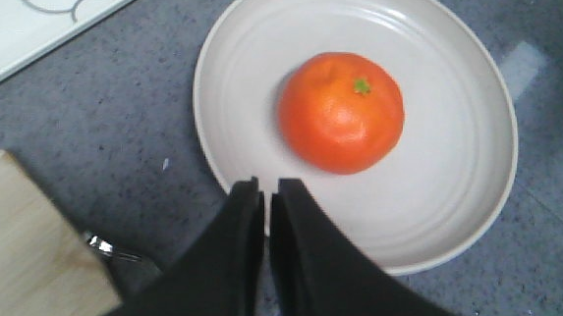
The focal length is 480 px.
How wide must the gripper open to fit around the orange?
A. 112 millimetres B. 190 millimetres C. 322 millimetres D. 66 millimetres
=> D. 66 millimetres
I need to know which is nearer the camera, the orange or the off-white plate.
A. the orange B. the off-white plate
=> A. the orange
What's the distance from my viewpoint to the white tray at (15, 10)?
A. 299 millimetres B. 172 millimetres
=> A. 299 millimetres
